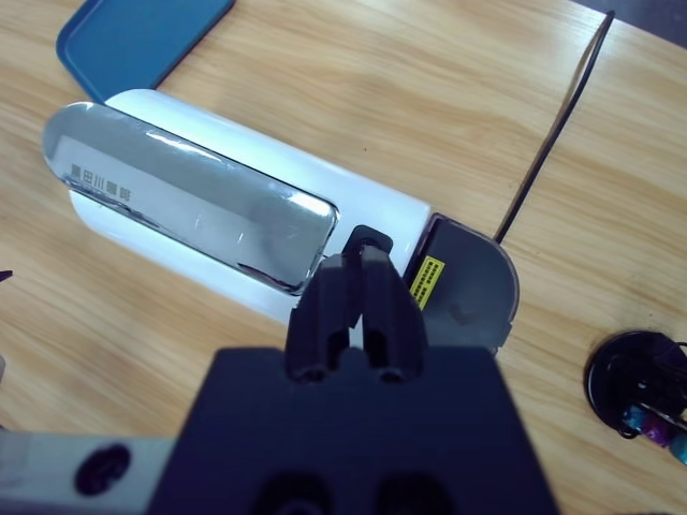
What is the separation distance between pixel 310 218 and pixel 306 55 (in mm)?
327

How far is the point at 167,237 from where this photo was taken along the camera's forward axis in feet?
0.554

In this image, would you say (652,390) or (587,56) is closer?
(652,390)

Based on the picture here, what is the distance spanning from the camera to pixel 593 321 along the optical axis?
0.343 m

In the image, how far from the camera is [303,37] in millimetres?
381

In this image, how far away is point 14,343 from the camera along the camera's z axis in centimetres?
43.1

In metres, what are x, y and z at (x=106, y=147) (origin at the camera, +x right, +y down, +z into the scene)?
(-0.127, -0.065, 0.163)

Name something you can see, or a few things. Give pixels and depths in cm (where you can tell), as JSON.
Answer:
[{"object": "small yellow warning label", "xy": [426, 281], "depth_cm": 20.0}, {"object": "glossy silver top panel", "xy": [193, 210], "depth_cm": 16.0}, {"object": "grey round-edged water tank", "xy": [470, 291]}]

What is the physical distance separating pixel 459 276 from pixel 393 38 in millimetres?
324

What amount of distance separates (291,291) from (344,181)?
6.3cm

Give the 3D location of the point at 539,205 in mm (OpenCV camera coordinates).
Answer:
(205, -73, 349)

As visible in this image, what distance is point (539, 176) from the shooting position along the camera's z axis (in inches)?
13.72

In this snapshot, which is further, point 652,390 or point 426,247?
point 652,390

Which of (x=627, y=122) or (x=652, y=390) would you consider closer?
(x=652, y=390)

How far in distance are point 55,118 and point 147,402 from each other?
1.187 ft

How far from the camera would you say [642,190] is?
0.335 meters

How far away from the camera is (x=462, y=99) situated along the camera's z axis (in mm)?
359

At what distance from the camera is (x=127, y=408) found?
0.409 metres
